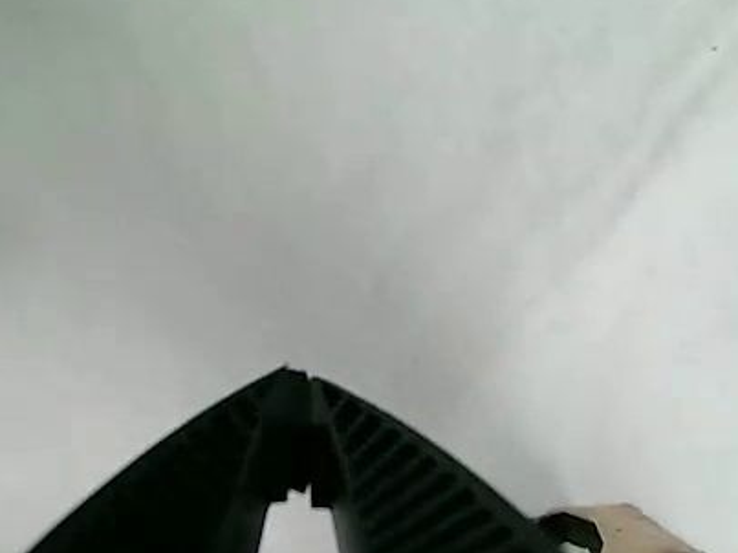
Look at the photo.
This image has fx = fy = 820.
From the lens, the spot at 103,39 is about 14.8 centimetres away.
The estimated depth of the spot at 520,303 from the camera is 19.3 centimetres.
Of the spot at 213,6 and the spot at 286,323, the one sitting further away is the spot at 286,323.
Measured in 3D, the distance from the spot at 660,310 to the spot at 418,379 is 6.0 centimetres.
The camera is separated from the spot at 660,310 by 20.0 centimetres.
